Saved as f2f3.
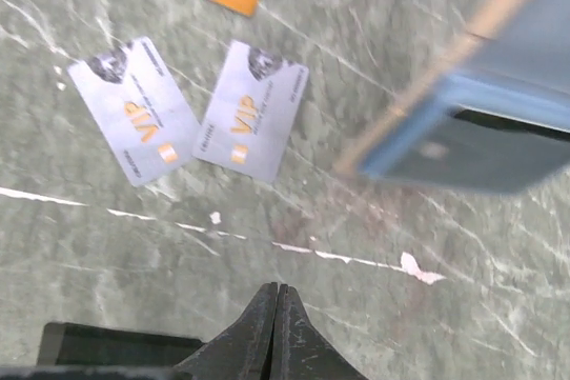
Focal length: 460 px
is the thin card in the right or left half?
Left

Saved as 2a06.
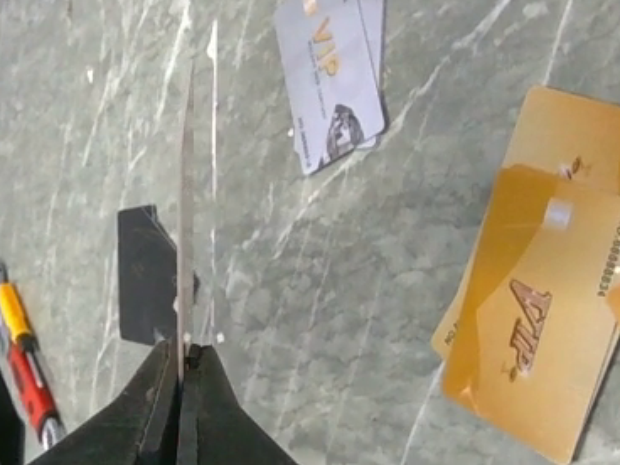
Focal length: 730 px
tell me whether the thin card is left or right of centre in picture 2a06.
Right

